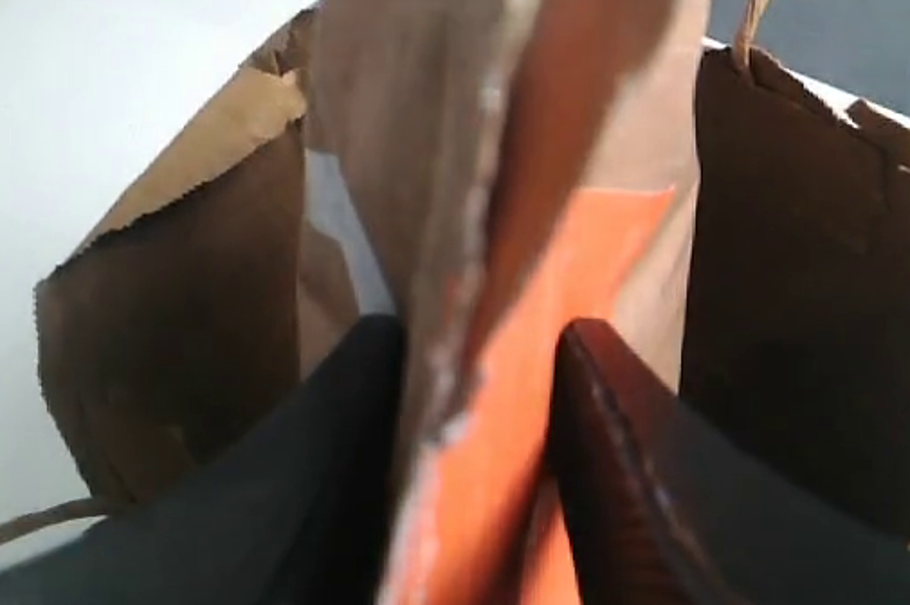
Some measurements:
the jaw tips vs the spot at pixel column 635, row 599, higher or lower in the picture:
higher
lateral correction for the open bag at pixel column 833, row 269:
right 9 cm
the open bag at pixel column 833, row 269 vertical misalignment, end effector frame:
down 2 cm
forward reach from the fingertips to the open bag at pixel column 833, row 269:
9 cm
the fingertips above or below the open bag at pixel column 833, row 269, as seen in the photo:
below
